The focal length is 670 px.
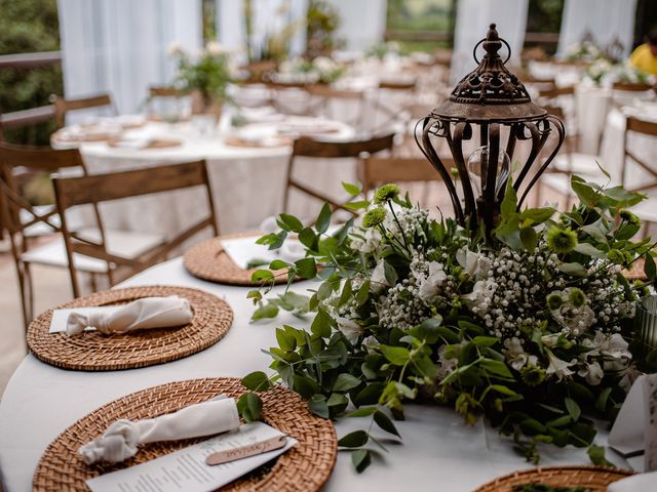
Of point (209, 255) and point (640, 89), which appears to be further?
point (640, 89)

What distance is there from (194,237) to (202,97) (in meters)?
0.78

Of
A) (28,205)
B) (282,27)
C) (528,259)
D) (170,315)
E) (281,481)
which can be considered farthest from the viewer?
(282,27)

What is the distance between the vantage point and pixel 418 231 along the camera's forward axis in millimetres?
1084

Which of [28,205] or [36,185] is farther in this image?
[36,185]

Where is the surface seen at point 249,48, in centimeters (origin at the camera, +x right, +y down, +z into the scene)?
(-88, -221, 750)

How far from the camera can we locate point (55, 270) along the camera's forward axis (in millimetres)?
3621

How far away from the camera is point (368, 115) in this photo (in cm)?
566

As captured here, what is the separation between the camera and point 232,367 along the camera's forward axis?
111 cm

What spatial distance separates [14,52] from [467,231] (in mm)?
5627

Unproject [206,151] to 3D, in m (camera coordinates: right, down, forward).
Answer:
(-0.54, -0.42, 2.96)

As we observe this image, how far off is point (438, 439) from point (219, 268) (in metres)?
0.79

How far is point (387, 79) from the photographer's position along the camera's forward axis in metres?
7.72

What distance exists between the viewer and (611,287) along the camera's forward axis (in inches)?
39.5

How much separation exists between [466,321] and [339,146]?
1648mm

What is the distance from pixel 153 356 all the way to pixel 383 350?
1.43 ft

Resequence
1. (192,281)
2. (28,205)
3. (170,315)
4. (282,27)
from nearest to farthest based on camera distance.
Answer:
(170,315)
(192,281)
(28,205)
(282,27)

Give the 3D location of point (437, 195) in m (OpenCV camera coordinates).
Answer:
(0.85, -0.40, 5.23)

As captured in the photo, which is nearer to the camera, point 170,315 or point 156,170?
point 170,315

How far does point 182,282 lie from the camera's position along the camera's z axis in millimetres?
1500

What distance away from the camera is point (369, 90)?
589 cm

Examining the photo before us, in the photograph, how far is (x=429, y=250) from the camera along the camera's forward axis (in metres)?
1.04

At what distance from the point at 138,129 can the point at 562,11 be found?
9.17 meters
